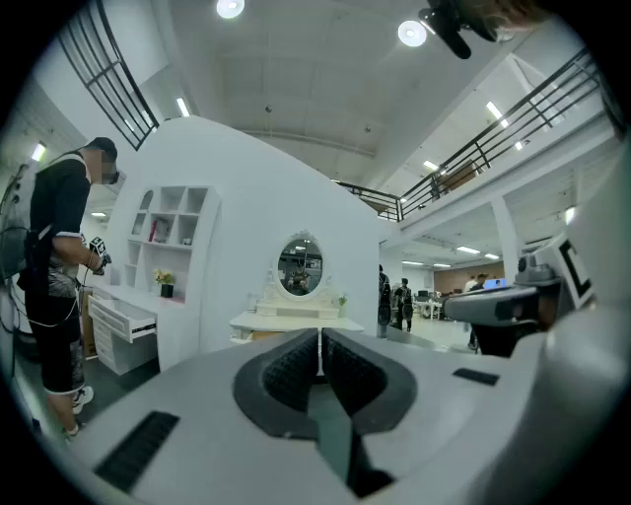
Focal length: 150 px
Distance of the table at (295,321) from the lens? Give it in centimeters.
112.2 centimeters
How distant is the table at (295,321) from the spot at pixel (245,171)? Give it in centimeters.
175.5 centimeters
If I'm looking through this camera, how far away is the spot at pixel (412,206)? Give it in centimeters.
375.5 centimeters
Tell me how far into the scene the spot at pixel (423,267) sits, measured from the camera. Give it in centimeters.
576.0 centimeters
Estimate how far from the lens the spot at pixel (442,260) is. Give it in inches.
215.9 inches
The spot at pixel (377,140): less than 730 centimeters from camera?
yes
